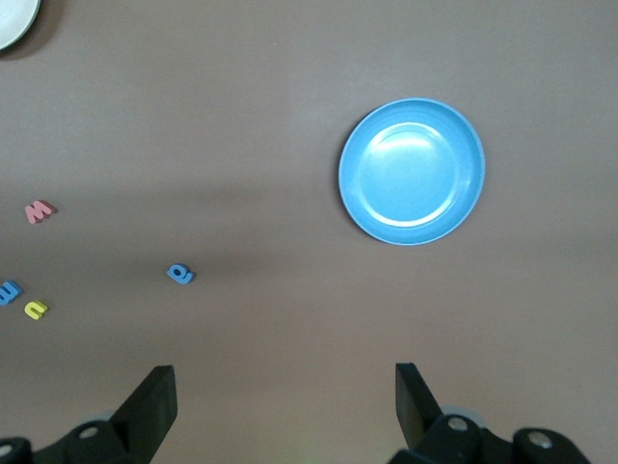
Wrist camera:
What left/right and up/down correction puts the blue plate located at (412, 159) dead ahead of the jaws? Answer in m. The offset is 0.155m to the right and 0.120m up.
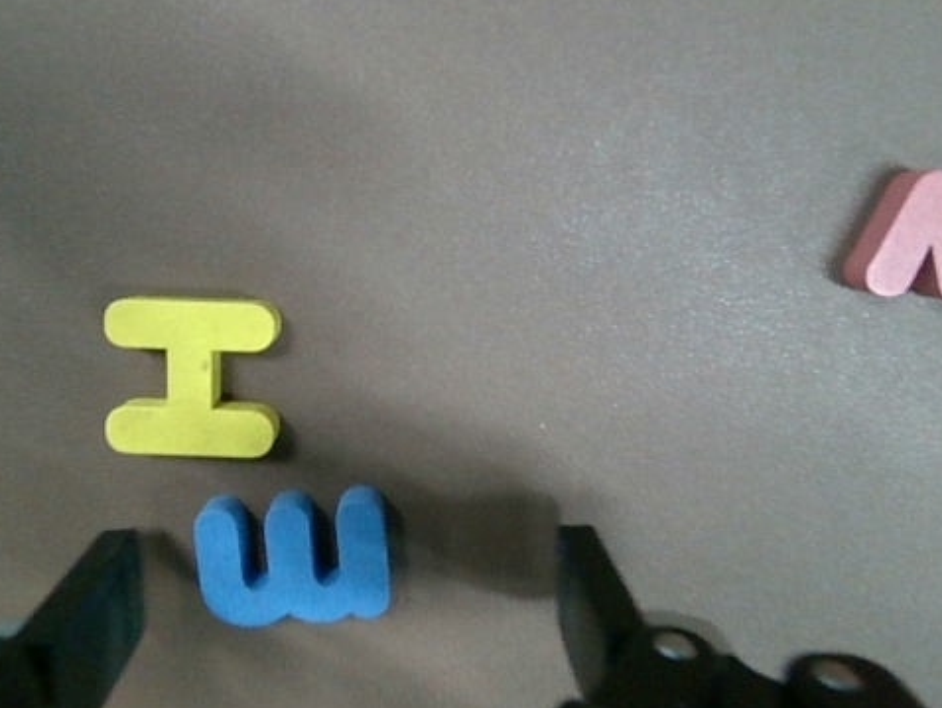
What left/right and up/down correction puts the small yellow letter located at (192, 330) dead ahead of the jaws? Answer in m. The offset is 0.028m to the left and 0.050m up.
